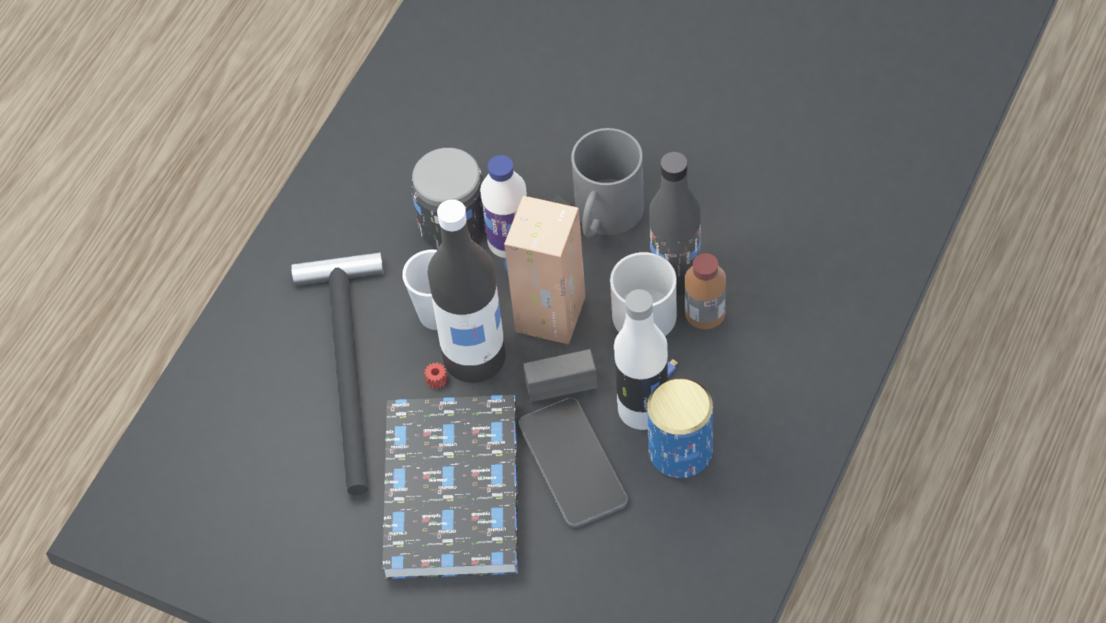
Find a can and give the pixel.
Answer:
[680, 428]

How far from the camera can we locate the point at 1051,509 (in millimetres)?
3223

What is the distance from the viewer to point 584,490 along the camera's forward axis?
8.496 feet

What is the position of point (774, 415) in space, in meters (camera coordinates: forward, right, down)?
(2.640, 0.261, 0.122)

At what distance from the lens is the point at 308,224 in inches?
111.29

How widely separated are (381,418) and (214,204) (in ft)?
3.41

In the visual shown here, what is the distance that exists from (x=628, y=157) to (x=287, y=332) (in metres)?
0.47

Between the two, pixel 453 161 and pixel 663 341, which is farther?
pixel 453 161

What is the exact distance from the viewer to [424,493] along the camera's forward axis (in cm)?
257.9

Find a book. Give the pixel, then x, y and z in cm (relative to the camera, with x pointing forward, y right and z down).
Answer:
(450, 487), at (258.2, -11.8, 20.2)

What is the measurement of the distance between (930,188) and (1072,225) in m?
0.76

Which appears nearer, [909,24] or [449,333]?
[449,333]

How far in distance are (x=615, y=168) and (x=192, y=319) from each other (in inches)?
37.19

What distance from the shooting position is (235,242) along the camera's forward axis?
11.673 feet

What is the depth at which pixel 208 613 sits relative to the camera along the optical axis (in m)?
2.54

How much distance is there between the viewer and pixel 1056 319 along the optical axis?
11.143 ft

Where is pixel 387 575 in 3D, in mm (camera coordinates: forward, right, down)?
(2549, -188, 300)

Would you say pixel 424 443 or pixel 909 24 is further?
pixel 909 24

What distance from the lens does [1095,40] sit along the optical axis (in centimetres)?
368.5
